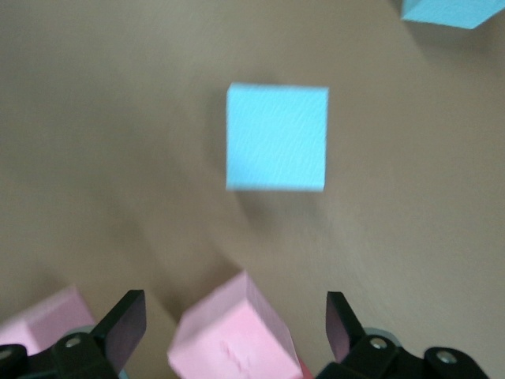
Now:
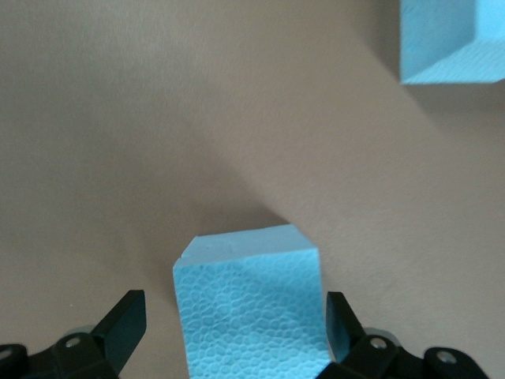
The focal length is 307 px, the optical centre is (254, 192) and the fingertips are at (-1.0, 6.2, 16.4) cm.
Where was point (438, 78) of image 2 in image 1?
[428, 17]
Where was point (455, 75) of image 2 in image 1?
[441, 15]
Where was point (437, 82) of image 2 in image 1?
[428, 21]
